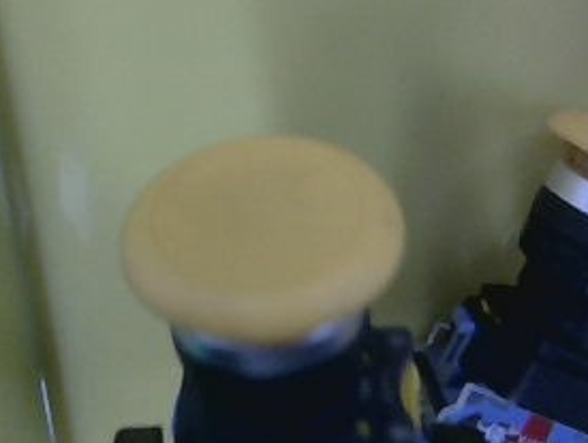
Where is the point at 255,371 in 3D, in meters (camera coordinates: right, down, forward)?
(-0.005, 0.020, 0.138)

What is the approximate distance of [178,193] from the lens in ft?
0.47

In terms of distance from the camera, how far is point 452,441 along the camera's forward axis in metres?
0.15

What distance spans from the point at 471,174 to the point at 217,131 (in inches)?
2.09

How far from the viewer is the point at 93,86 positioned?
19.7 cm

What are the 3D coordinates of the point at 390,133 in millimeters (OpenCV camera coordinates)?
(20, -18, 204)

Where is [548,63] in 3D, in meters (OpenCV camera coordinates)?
(0.051, -0.032, 0.204)

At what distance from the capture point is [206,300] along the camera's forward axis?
13.2 centimetres

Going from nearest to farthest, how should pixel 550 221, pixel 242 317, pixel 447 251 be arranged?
1. pixel 242 317
2. pixel 550 221
3. pixel 447 251

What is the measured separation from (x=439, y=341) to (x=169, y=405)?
58mm

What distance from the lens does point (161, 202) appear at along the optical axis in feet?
0.47

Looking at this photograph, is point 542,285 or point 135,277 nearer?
point 135,277

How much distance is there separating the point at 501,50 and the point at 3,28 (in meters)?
0.10

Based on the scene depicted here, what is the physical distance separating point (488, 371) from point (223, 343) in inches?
2.93

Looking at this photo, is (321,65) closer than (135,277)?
No

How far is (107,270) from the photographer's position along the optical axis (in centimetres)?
20.7

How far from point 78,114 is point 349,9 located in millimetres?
59

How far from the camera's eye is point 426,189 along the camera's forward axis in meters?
0.21

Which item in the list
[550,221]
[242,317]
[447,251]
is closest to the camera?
[242,317]

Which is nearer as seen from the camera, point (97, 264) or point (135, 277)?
point (135, 277)

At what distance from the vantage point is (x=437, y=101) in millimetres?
204

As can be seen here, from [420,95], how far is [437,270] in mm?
37

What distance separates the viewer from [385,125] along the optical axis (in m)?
0.20
